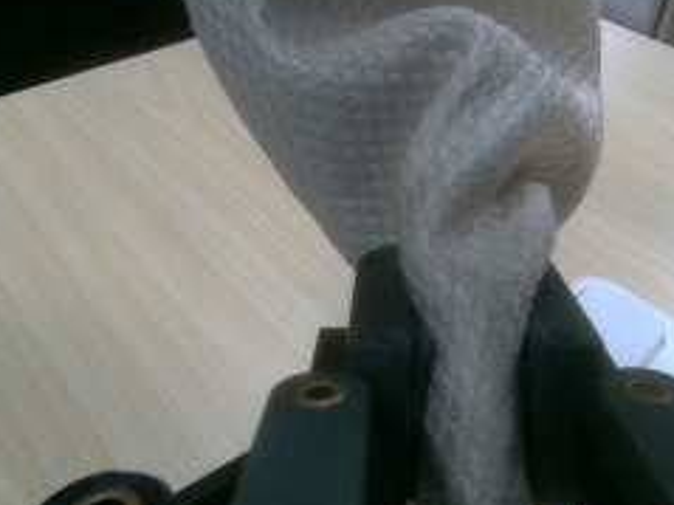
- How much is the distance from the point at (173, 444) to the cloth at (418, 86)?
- around 19.1 centimetres
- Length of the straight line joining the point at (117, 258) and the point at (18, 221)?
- around 6.3 centimetres
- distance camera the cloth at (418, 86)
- around 9.0 centimetres
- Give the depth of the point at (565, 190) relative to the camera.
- around 10.5 centimetres
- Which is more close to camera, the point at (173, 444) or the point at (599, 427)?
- the point at (599, 427)
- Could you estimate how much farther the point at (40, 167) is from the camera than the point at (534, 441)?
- around 28.7 centimetres
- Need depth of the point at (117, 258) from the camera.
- around 31.0 centimetres
